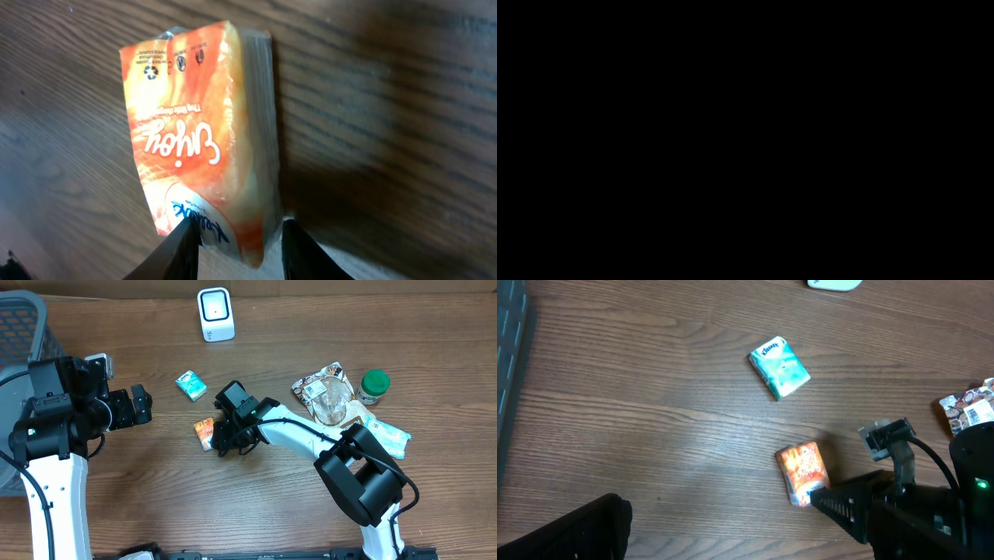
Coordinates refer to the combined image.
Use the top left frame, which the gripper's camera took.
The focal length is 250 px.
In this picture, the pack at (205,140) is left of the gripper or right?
Left

